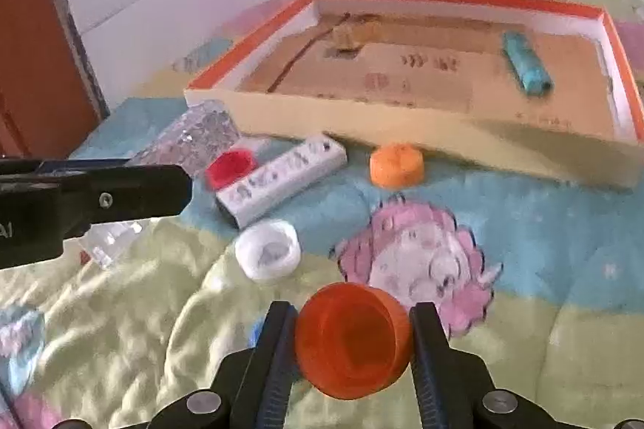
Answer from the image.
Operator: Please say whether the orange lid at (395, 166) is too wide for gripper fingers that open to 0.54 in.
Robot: Yes.
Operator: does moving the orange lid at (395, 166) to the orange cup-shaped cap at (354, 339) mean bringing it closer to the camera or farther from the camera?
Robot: Closer.
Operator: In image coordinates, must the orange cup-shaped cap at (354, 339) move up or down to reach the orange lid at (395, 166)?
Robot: Up.
